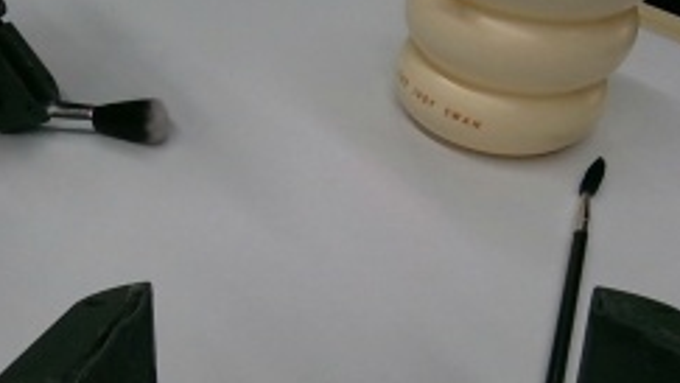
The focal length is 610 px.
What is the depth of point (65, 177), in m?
0.263
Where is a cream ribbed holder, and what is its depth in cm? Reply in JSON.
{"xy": [519, 1], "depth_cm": 22.9}
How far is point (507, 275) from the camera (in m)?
0.231
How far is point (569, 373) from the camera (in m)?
0.202
